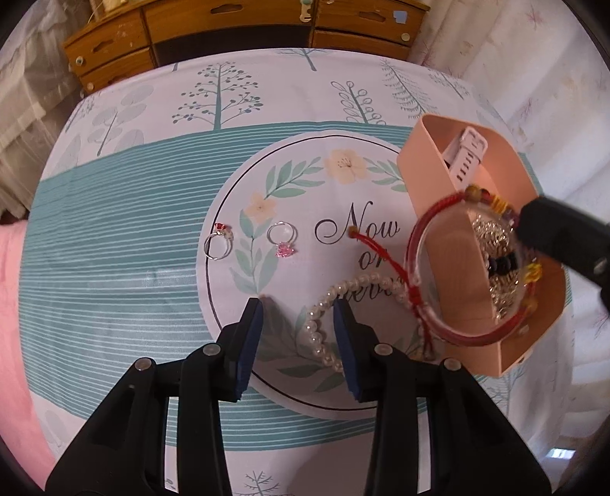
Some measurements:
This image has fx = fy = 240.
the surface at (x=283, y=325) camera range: 5 in
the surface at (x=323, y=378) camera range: 5 in
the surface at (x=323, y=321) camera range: 5 in
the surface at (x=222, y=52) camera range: 20 in
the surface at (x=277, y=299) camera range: 5 in
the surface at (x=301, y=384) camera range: 5 in
